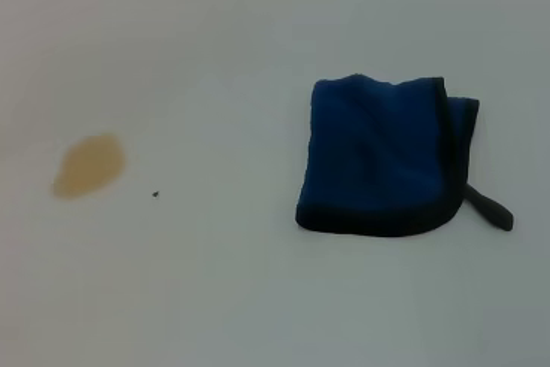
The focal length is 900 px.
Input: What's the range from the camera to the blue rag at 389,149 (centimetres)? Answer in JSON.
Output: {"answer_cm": 59.1}
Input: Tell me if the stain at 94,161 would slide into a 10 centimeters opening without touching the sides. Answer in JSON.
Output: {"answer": true}
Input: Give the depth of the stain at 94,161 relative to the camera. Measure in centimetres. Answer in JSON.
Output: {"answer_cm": 61.5}
